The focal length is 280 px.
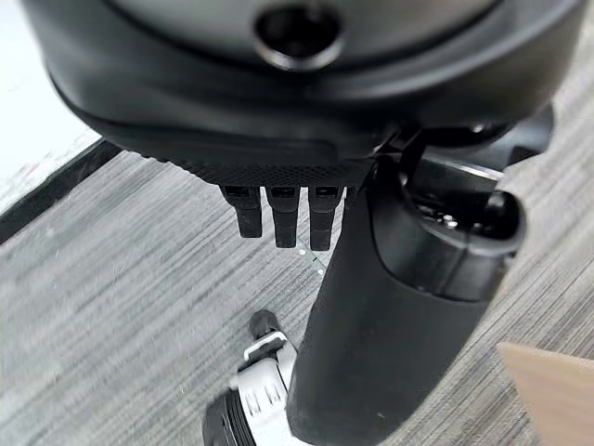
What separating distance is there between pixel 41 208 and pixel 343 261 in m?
0.66

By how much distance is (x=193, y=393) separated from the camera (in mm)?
503

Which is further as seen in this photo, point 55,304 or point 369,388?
point 55,304

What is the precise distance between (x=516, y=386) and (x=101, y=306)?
0.79 metres

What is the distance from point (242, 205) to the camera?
0.14 metres

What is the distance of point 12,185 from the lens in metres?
0.46

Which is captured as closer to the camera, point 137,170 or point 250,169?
point 250,169

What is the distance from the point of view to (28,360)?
486 mm

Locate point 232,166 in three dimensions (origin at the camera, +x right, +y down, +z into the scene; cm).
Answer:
(-2.3, -1.9, 8.1)

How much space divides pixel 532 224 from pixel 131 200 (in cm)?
80.3

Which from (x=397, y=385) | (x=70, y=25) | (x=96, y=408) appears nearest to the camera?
(x=70, y=25)

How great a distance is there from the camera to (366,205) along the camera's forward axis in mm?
61

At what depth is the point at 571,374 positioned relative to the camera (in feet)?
1.28

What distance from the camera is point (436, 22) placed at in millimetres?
40

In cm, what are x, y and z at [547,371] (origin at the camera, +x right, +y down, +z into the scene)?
(36.8, 21.4, 43.9)

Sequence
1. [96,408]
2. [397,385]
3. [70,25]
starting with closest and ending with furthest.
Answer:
[70,25] → [397,385] → [96,408]

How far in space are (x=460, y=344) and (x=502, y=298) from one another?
62.2 cm

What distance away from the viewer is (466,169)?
0.177 ft

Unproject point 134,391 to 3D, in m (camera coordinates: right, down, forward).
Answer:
(-0.311, 0.276, 0.496)

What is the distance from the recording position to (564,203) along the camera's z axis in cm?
61.1

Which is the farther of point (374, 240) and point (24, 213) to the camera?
point (24, 213)

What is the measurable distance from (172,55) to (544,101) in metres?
0.06

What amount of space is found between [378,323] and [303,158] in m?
0.04
